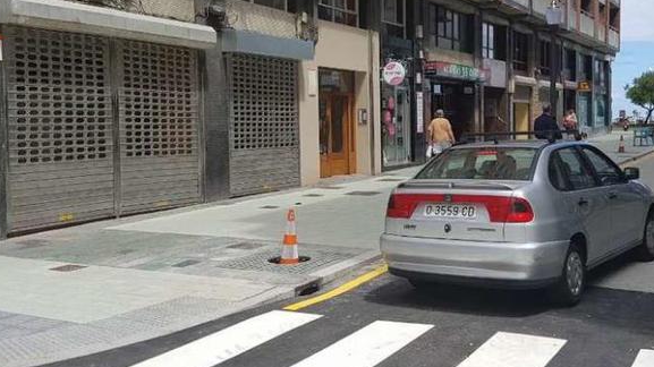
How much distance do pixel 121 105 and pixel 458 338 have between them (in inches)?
350

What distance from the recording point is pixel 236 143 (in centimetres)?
1587

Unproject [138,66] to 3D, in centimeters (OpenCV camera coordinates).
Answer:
(-331, -208, 1353)

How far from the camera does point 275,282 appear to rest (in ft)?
26.2

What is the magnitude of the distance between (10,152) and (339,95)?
10.5 m

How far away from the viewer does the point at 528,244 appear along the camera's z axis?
6249 millimetres

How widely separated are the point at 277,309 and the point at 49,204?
6.21 metres

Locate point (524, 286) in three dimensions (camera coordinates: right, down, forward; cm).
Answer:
(166, 86, 631)

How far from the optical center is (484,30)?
29903 mm

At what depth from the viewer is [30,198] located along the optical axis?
458 inches

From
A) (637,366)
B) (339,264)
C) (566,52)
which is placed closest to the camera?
(637,366)

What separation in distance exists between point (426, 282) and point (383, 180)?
12.0 meters

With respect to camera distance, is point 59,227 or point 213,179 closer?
point 59,227

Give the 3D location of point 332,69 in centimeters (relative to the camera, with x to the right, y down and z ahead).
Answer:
(15, -299, 1978)

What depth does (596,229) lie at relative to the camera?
285 inches

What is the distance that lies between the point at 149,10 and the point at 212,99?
89.0 inches

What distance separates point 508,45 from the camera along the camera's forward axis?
105 ft

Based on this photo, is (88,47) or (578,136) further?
(88,47)

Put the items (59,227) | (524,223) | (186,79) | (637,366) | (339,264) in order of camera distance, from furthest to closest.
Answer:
(186,79) > (59,227) > (339,264) > (524,223) > (637,366)

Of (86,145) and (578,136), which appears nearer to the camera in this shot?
(578,136)

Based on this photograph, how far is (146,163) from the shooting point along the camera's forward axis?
13.7 m

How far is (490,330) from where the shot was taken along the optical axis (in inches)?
241

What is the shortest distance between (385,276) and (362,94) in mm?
12998
